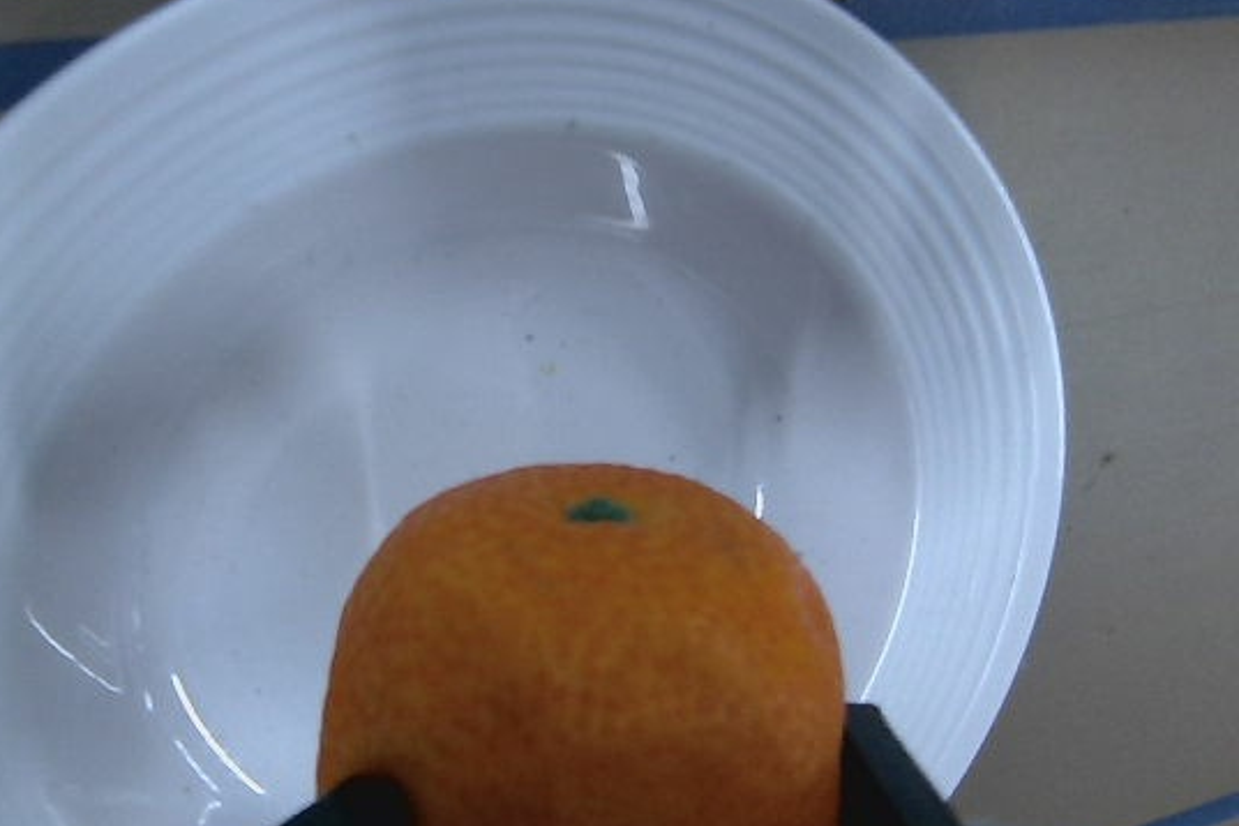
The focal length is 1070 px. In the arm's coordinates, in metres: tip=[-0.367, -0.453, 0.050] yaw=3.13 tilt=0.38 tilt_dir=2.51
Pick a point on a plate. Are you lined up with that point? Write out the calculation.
Plate: pixel (432, 204)
Where the gripper would land: (483, 585)
Offset right in the image ≈ -0.012 m
Offset up in the image ≈ 0.079 m
Image right, in the arm's axes = (cos(yaw), sin(yaw)) = (cos(3.13), sin(3.13)) = (-1.000, 0.012)
Image up, in the arm's axes = (-sin(yaw), cos(yaw)) = (-0.012, -1.000)
Move = offset right * image right + offset up * image up = -0.012 * (-1.000, 0.012) + 0.079 * (-0.012, -1.000) = (0.011, -0.079) m
Goal = tip + move = (-0.367, -0.453) + (0.011, -0.079) = (-0.356, -0.532) m
Distance to move = sqrt(0.011^2 + (-0.079)^2) = 0.080 m
Lined up (within 0.02 m)? 0.080 >= 0.02, so no
